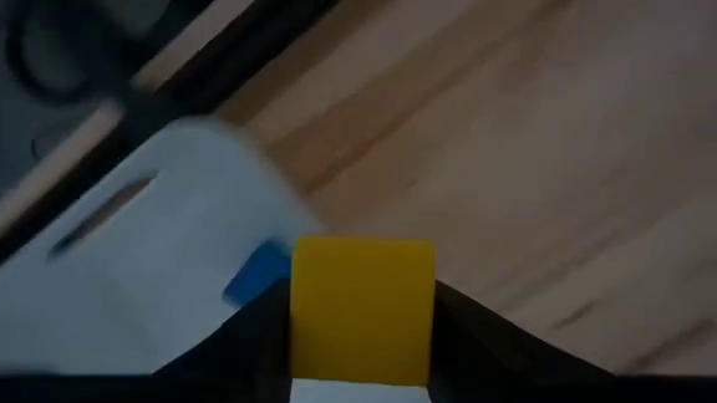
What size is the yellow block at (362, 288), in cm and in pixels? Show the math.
Real span ≈ 2.8 cm
Edges: (357, 381), (365, 238)
Span in pixels = √((365 − 357)² + (381 − 238)²) = 143 px
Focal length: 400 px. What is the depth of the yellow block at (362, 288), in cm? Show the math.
Depth = focal length × real span / span in pixels = 400 × 2.8 / 143 = 7.8 cm
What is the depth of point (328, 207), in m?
0.215
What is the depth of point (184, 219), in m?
0.224
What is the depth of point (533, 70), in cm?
19.5
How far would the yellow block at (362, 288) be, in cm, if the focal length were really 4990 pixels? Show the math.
Depth = focal length × real span / span in pixels = 4990 × 2.8 / 143 = 97.7 cm
